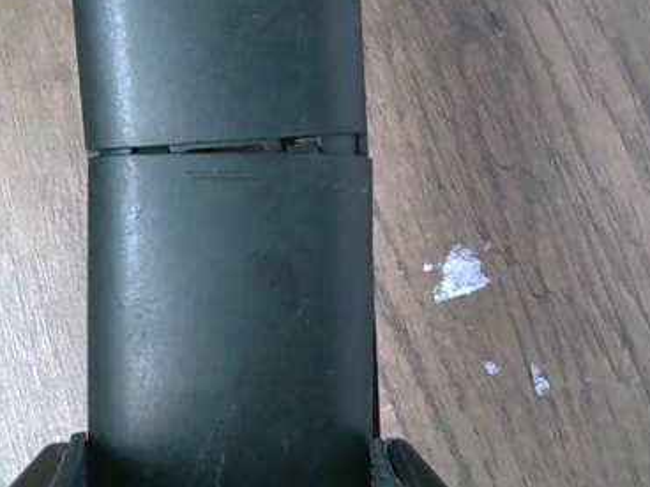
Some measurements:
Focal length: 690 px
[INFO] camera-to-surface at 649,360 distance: 24.2 centimetres.
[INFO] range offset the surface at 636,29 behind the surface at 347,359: 16.8 centimetres.
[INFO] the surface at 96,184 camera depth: 8.7 centimetres.
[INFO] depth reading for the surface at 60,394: 22.0 centimetres.
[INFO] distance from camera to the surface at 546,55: 25.2 centimetres.
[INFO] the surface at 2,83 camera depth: 23.1 centimetres.
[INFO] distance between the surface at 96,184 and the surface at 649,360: 21.3 centimetres.
